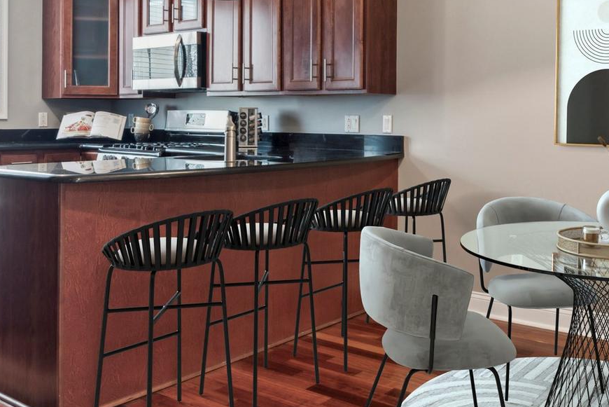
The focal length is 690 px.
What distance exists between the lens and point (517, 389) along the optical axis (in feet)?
10.1

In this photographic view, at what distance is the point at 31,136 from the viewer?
6277 mm

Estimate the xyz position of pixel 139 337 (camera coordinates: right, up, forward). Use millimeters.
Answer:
(-685, -558, 3253)

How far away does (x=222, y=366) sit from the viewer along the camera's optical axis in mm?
3585

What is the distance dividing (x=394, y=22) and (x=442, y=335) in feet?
8.86

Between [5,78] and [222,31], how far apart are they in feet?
6.89

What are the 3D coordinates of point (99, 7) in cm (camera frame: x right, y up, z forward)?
(-170, 168, 604)

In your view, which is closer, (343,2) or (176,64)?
(343,2)

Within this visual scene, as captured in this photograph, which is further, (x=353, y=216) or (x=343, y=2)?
(x=343, y=2)

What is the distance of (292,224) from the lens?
10.6ft

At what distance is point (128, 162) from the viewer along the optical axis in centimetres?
367

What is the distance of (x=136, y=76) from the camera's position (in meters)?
5.81

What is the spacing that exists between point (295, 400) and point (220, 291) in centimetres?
74

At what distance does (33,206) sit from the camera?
3.06 meters

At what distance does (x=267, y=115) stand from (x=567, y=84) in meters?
2.43

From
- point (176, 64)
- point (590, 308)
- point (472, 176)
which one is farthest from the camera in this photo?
point (176, 64)

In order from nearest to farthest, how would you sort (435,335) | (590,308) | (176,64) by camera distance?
(435,335) → (590,308) → (176,64)

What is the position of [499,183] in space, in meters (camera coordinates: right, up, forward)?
(1.17, 0.12, 4.02)

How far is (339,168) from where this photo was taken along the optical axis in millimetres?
4112

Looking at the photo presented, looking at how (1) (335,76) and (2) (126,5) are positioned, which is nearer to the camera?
(1) (335,76)

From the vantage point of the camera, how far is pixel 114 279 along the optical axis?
3123mm

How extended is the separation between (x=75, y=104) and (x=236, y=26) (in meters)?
2.26

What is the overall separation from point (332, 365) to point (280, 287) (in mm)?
561
